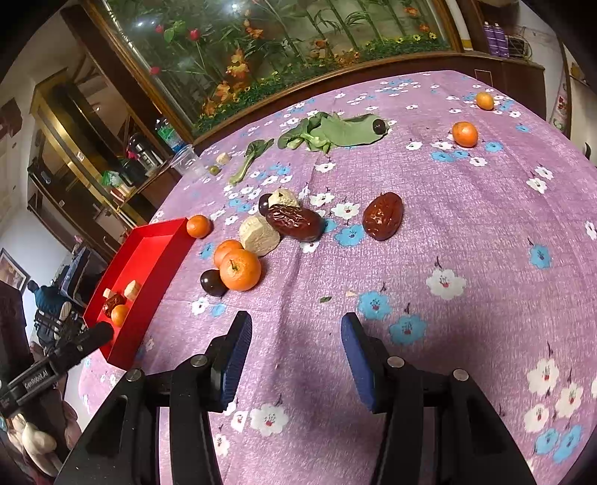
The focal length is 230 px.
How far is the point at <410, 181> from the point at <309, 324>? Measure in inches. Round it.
6 in.
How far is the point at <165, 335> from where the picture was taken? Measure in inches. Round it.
9 in.
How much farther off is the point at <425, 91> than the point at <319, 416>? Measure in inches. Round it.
8 in.
